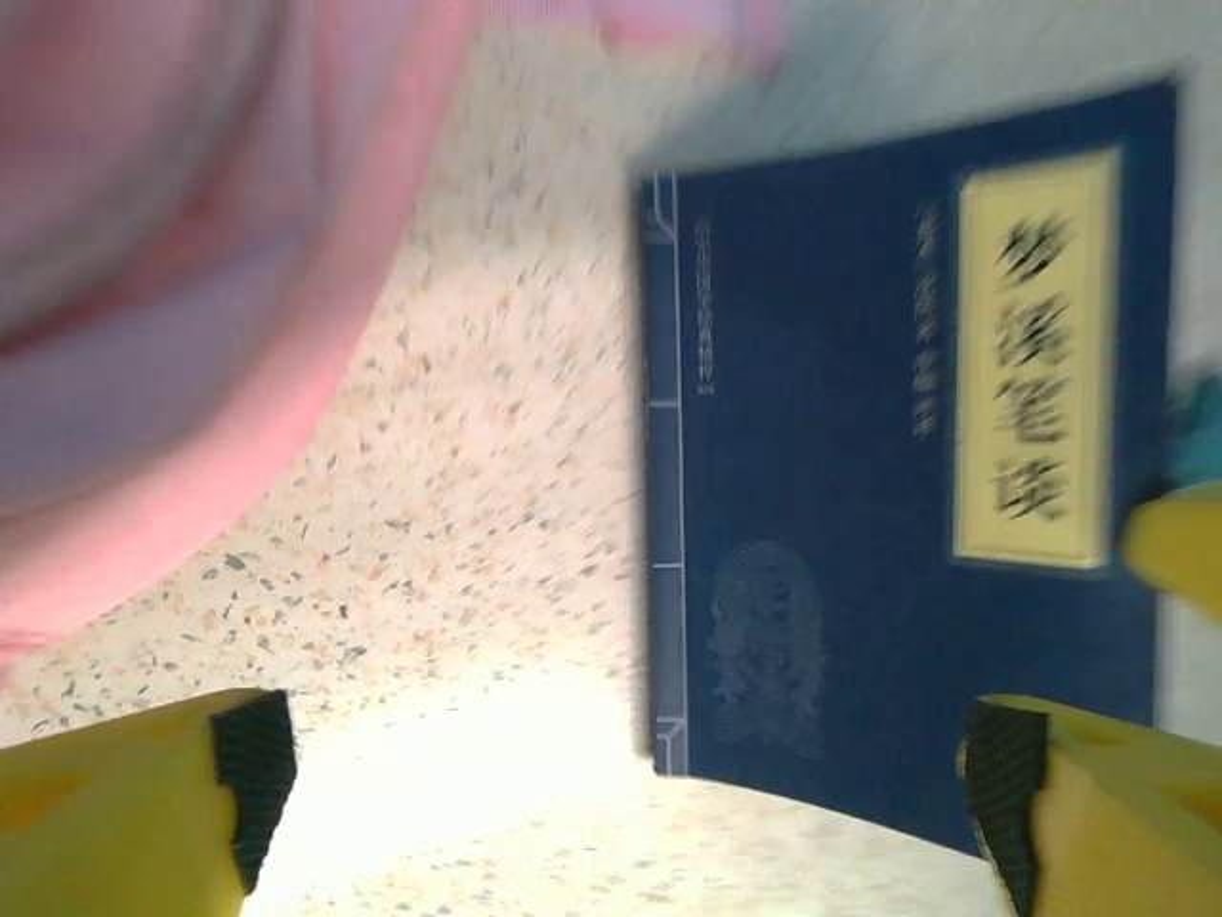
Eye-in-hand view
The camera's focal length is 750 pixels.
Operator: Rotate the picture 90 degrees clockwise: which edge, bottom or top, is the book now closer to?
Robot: bottom
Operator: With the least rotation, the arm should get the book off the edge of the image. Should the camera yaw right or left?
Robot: left
